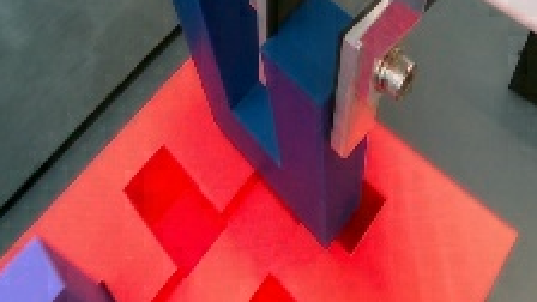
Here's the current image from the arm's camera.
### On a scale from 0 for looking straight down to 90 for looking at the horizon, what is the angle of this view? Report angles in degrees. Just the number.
37

